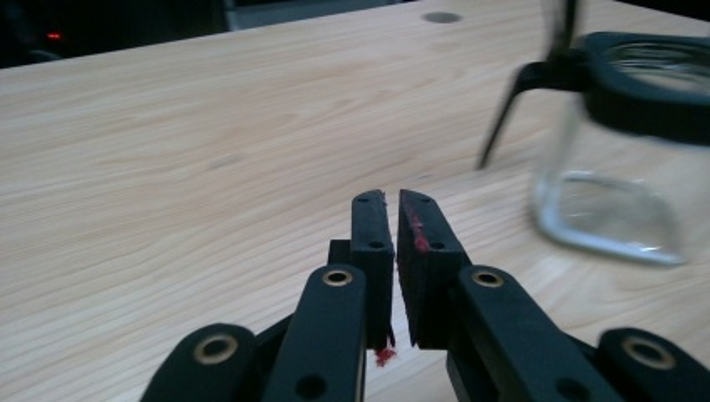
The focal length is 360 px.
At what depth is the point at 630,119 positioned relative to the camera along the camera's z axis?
0.434 feet

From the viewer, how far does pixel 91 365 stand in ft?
0.467

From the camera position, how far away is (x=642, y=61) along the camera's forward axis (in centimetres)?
16.6

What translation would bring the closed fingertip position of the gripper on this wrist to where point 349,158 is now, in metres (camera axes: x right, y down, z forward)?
(-0.014, -0.036, 0.130)

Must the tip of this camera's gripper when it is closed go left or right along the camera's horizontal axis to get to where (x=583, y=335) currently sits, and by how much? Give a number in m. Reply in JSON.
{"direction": "right", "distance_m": 0.084}

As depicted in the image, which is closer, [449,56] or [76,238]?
[76,238]

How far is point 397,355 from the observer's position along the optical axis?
0.469 ft

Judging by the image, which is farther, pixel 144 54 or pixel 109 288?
pixel 144 54

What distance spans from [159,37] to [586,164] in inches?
59.18

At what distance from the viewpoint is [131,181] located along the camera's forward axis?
8.99 inches

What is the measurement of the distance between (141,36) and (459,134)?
1.468 m

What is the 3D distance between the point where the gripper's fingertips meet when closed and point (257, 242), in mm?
99

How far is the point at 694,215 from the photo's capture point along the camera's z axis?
19.4cm

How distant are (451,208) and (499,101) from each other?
14.2 centimetres

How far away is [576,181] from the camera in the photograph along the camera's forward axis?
214 millimetres

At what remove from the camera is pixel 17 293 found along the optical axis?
16.8cm

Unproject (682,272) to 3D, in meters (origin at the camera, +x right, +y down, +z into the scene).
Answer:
(0.153, 0.032, 0.168)

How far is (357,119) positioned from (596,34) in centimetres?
15.8

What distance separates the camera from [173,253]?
184 mm

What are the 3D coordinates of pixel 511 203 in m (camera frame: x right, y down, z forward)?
(0.088, 0.000, 0.205)

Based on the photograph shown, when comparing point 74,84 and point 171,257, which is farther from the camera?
point 74,84

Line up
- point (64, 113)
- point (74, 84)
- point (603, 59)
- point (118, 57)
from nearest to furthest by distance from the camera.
point (603, 59)
point (64, 113)
point (74, 84)
point (118, 57)

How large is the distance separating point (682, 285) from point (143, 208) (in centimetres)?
27.9

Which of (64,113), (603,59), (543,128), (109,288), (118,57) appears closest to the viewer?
(603,59)

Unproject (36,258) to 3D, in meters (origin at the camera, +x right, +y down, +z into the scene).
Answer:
(-0.165, 0.029, 0.184)

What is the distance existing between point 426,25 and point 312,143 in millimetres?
281

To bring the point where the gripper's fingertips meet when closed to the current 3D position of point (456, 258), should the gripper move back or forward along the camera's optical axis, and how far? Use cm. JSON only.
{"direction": "back", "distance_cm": 3.9}
